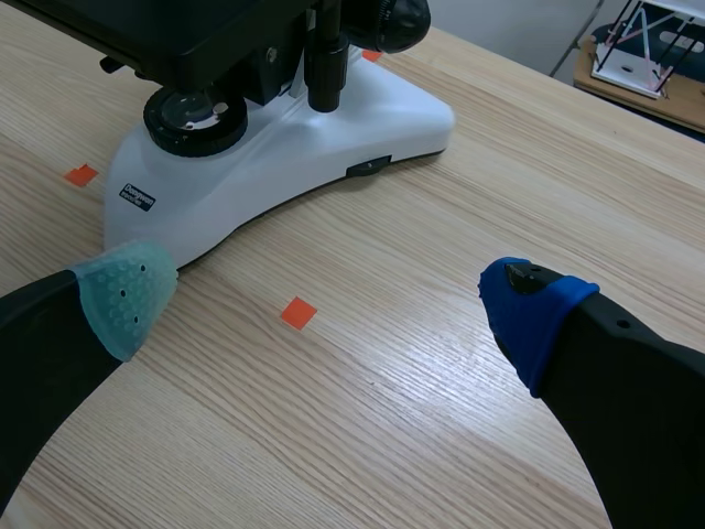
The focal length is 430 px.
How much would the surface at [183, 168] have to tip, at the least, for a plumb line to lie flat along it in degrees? 64
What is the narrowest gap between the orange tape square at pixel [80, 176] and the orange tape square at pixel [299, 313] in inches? 8
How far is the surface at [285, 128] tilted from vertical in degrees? 59
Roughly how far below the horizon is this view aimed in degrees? 60
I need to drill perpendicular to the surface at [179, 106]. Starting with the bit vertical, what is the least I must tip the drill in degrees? 4
